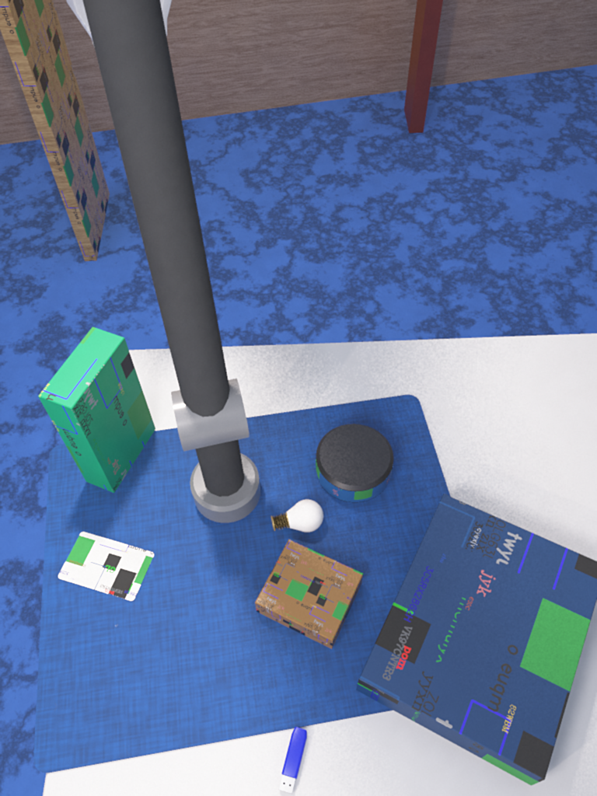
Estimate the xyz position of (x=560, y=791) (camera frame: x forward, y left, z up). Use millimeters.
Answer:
(597, -227, -341)

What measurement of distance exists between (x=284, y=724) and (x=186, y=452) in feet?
1.02

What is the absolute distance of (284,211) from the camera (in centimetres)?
246.6

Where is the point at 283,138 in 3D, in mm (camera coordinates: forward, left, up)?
(2716, 60, 1022)

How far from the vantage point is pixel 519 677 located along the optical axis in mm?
607

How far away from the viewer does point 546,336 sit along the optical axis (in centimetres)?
89.1

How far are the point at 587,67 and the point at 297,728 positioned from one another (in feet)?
10.43

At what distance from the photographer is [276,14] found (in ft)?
8.32

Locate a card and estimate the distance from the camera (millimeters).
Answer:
[106, 566], 718 millimeters

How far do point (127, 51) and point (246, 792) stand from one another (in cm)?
58.2

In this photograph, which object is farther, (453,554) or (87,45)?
(87,45)

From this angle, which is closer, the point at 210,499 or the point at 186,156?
the point at 186,156

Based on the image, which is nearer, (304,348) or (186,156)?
(186,156)

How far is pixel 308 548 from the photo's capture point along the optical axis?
69.6cm

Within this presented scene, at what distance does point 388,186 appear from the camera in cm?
253.7

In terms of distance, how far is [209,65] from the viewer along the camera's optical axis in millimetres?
2640

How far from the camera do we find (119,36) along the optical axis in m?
0.39

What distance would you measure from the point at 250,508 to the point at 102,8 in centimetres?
49.4
